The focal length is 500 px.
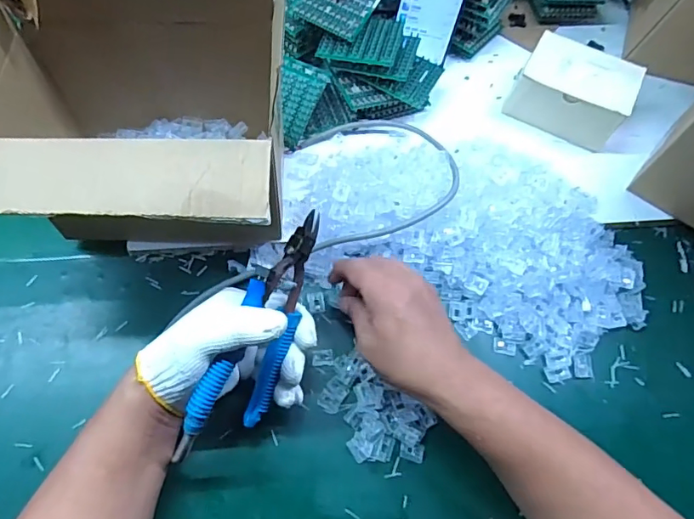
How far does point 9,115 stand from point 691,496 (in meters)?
0.687

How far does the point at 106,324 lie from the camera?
0.473 meters

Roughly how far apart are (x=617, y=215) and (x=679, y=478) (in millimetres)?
265

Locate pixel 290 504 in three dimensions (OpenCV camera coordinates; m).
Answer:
(-0.050, 0.209, 0.433)

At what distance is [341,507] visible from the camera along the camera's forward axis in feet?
1.442

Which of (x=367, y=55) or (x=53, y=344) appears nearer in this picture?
(x=53, y=344)

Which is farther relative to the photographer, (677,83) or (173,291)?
(677,83)

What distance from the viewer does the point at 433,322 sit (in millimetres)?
413

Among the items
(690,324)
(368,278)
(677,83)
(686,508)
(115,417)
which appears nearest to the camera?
(115,417)

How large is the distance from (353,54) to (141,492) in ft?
1.564

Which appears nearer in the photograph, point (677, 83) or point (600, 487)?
point (600, 487)

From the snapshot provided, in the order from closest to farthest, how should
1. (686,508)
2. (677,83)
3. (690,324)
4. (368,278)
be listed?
(368,278)
(686,508)
(690,324)
(677,83)

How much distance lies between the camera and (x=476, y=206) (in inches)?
20.58

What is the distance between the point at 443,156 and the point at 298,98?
0.172 meters

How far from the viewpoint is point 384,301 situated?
1.360 ft

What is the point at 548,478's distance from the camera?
38.2cm

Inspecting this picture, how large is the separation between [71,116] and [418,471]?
0.477m

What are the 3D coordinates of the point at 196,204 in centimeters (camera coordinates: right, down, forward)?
(-10.7, -4.0, 34.4)

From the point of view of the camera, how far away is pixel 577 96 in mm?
574

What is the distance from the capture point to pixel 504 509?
1.486 ft

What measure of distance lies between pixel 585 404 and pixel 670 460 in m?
0.084

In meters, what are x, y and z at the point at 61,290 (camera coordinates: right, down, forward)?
(-0.290, 0.032, 0.480)

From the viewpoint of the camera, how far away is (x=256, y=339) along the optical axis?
35.1cm
